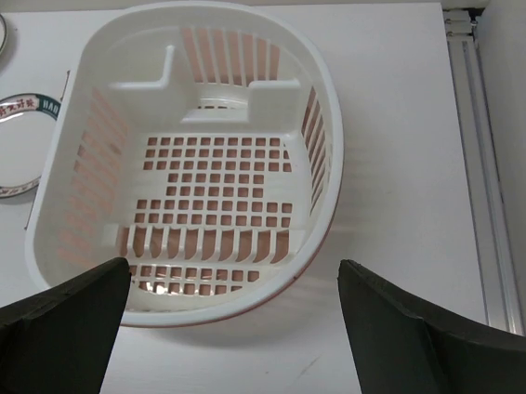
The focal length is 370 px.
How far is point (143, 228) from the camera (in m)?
0.535
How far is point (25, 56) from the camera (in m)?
0.685
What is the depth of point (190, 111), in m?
0.567
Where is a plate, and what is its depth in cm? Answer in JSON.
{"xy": [6, 143], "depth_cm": 61.6}
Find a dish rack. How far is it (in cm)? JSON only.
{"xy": [195, 163], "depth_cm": 56.4}
